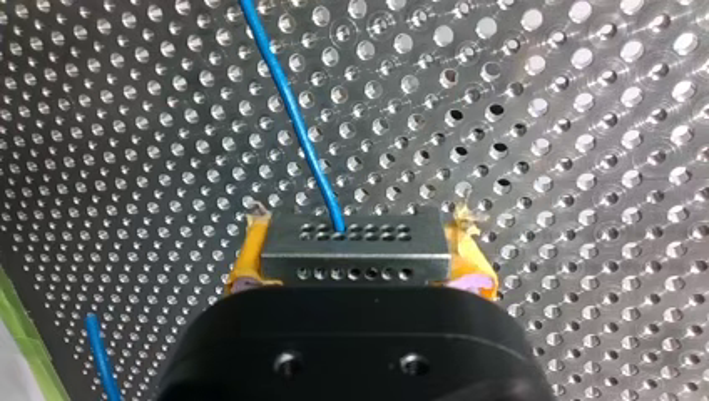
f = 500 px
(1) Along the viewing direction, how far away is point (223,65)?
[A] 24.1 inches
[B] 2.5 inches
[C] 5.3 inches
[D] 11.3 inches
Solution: [D]
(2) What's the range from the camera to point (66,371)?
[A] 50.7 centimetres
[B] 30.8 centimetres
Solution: [A]
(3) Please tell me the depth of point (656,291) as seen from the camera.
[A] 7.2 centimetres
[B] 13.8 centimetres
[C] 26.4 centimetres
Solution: [C]
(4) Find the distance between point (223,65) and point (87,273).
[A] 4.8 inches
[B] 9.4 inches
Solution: [B]
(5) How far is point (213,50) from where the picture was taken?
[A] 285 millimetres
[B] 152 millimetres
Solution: [A]
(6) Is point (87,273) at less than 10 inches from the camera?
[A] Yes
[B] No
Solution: [B]
